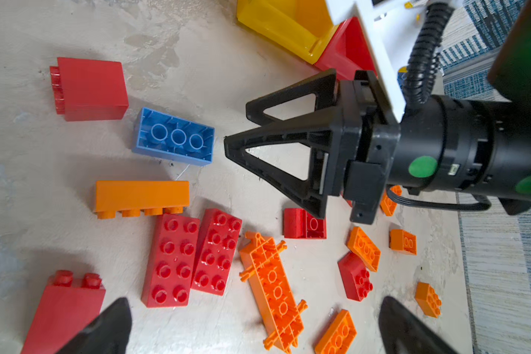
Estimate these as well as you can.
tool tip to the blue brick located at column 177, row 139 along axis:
142 millimetres
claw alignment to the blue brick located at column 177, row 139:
left by 69 millimetres; up by 8 millimetres
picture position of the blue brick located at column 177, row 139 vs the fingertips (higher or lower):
higher
